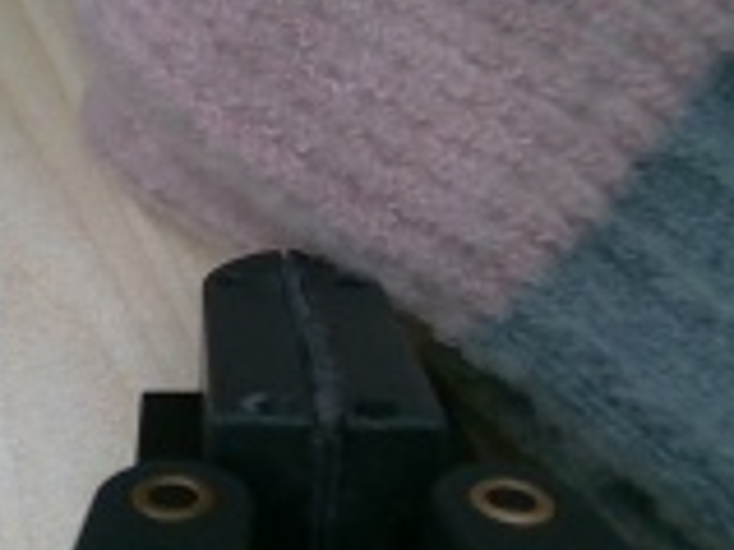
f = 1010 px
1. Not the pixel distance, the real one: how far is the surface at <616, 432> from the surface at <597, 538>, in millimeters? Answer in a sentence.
The vector from the surface at <616, 432> to the surface at <597, 538> has a length of 43 millimeters.
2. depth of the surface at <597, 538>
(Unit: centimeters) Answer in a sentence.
The surface at <597, 538> sits 6.7 centimeters from the camera.
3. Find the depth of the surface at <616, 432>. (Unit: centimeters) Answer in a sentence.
The surface at <616, 432> sits 10.9 centimeters from the camera.
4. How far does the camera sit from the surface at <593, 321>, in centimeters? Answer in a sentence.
In this image, the depth of the surface at <593, 321> is roughly 10.4 centimeters.
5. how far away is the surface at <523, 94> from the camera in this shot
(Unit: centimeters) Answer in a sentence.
Measured from the camera, the surface at <523, 94> is 11.9 centimeters away.
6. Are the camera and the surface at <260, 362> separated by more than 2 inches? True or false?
True.
